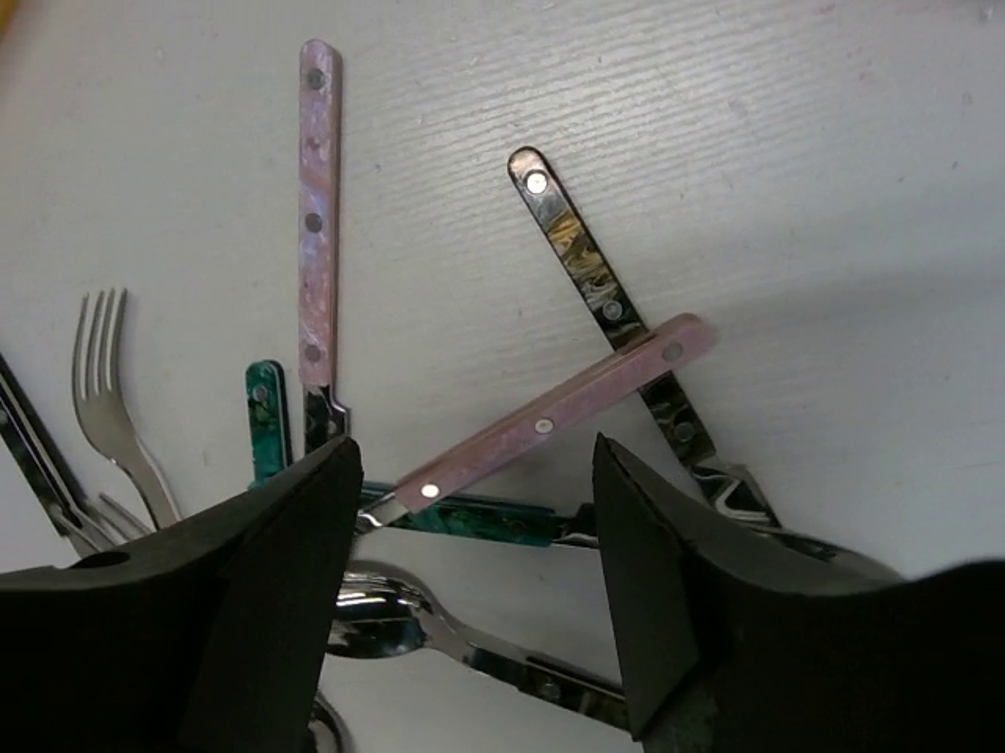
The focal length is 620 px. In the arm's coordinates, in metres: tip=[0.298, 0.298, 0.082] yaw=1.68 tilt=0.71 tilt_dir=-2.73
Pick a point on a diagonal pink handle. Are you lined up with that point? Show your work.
Diagonal pink handle: pixel (550, 421)
Where the gripper would land if lowered vertically: (533, 393)
Error right in the picture ≈ 0.007 m
Error up in the picture ≈ -0.007 m
Picture right, in the arm's axes = (cos(yaw), sin(yaw)) = (cos(1.68), sin(1.68)) = (-0.109, 0.994)
Picture up, in the arm's axes = (-sin(yaw), cos(yaw)) = (-0.994, -0.109)
Move = error right × picture right + error up × picture up = 0.007 × (-0.109, 0.994) + (-0.007) × (-0.994, -0.109) = (0.006, 0.008) m
Goal = tip + move = (0.298, 0.298) + (0.006, 0.008) = (0.304, 0.306) m
Length of the move = √(0.006² + 0.008²) = 0.010 m
Lined up (within 0.02 m)? 0.010 < 0.02, so yes
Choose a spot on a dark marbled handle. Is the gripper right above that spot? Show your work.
Dark marbled handle: pixel (589, 272)
Where the gripper would land if lowered vertically: (533, 393)
Error right in the picture ≈ 0.019 m
Error up in the picture ≈ 0.042 m
Picture right, in the arm's axes = (cos(yaw), sin(yaw)) = (cos(1.68), sin(1.68)) = (-0.109, 0.994)
Picture up, in the arm's axes = (-sin(yaw), cos(yaw)) = (-0.994, -0.109)
Move = error right × picture right + error up × picture up = 0.019 × (-0.109, 0.994) + 0.042 × (-0.994, -0.109) = (-0.044, 0.014) m
Goal = tip + move = (0.298, 0.298) + (-0.044, 0.014) = (0.254, 0.312) m
Length of the move = √((-0.044)² + 0.014²) = 0.046 m
Lined up (within 0.02 m)? 0.046 ≥ 0.02, so no
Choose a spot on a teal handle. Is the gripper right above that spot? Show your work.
Teal handle: pixel (473, 520)
Where the gripper would land if lowered vertically: (533, 393)
Error right in the picture ≈ -0.020 m
Error up in the picture ≈ -0.046 m
Picture right, in the arm's axes = (cos(yaw), sin(yaw)) = (cos(1.68), sin(1.68)) = (-0.109, 0.994)
Picture up, in the arm's axes = (-sin(yaw), cos(yaw)) = (-0.994, -0.109)
Move = error right × picture right + error up × picture up = -0.020 × (-0.109, 0.994) + (-0.046) × (-0.994, -0.109) = (0.048, -0.015) m
Goal = tip + move = (0.298, 0.298) + (0.048, -0.015) = (0.346, 0.283) m
Length of the move = √(0.048² + (-0.015)²) = 0.050 m
Lined up (within 0.02 m)? 0.050 ≥ 0.02, so no
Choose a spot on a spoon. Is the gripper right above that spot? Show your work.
Spoon: pixel (394, 606)
Where the gripper would land if lowered vertically: (533, 393)
Error right in the picture ≈ -0.054 m
Error up in the picture ≈ -0.089 m
Picture right, in the arm's axes = (cos(yaw), sin(yaw)) = (cos(1.68), sin(1.68)) = (-0.109, 0.994)
Picture up, in the arm's axes = (-sin(yaw), cos(yaw)) = (-0.994, -0.109)
Move = error right × picture right + error up × picture up = -0.054 × (-0.109, 0.994) + (-0.089) × (-0.994, -0.109) = (0.094, -0.044) m
Goal = tip + move = (0.298, 0.298) + (0.094, -0.044) = (0.392, 0.254) m
Length of the move = √(0.094² + (-0.044)²) = 0.104 m
Lined up (within 0.02 m)? 0.104 ≥ 0.02, so no
